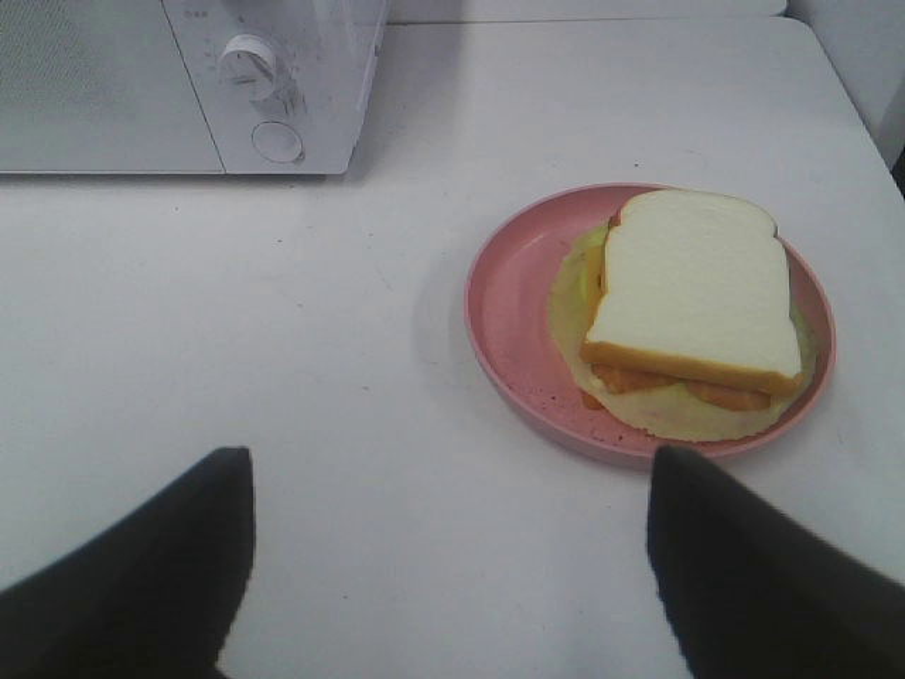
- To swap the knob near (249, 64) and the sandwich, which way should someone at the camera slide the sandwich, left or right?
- Left
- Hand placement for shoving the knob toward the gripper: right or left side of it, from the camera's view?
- Left
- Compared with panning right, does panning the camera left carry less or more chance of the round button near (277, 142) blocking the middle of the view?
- More
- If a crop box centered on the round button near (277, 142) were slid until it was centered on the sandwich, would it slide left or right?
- Right
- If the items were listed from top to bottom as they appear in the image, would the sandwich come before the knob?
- No
